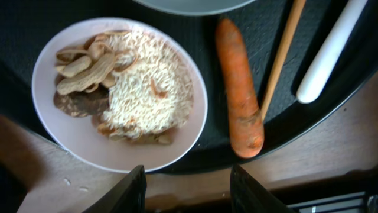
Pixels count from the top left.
Prompt: Where does the carrot at (239,95) sit, left or right, with respect to the gripper?
Response: right

Prompt: How much further along its pointing direction must the tool tip go to reach the level of the carrot at (239,95)? A rough figure will do.
Response: about 77mm

